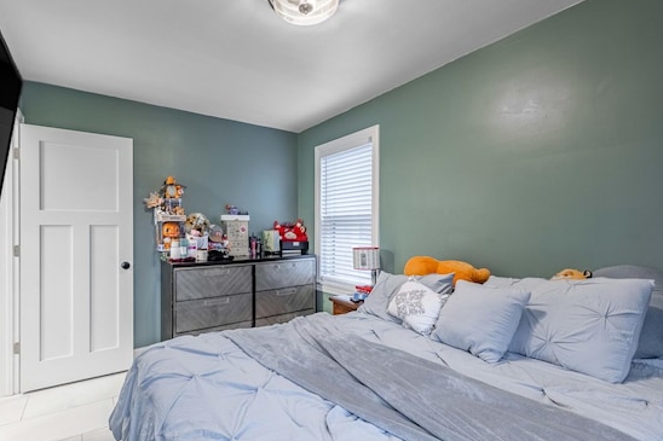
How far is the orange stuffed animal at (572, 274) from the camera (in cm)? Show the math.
Opposite edges: (554, 274), (592, 275)
Physical size ≈ 20.4 cm
Apparent size = √((592 − 554)² + (275 − 274)²) = 38 px
Focal length ≈ 330 px
Distance from the camera = focal length × physical size / apparent size = 330 × 20.4 / 38 = 177.2 cm
